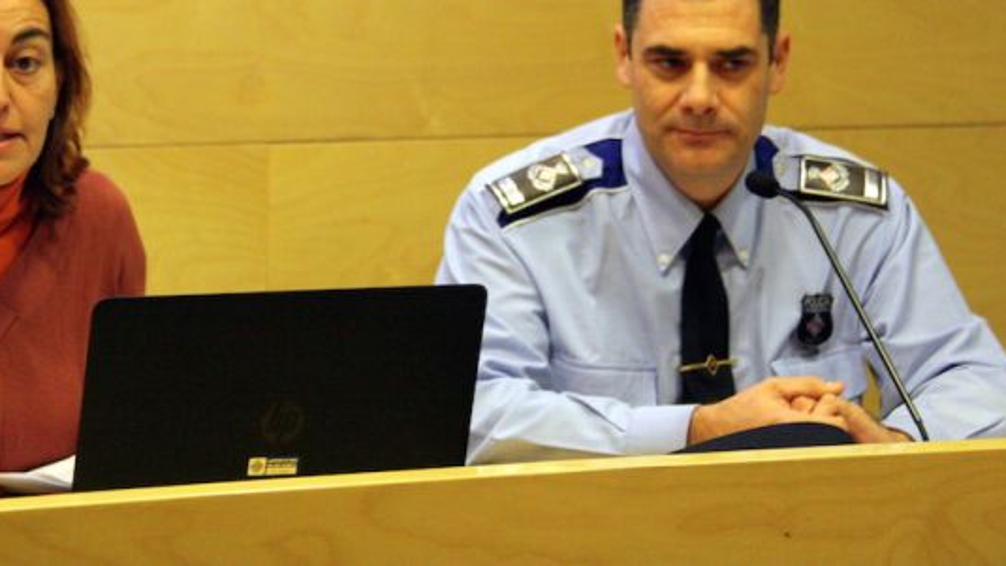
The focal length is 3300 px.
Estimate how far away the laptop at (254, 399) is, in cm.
258.9
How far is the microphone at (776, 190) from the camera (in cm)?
297.9
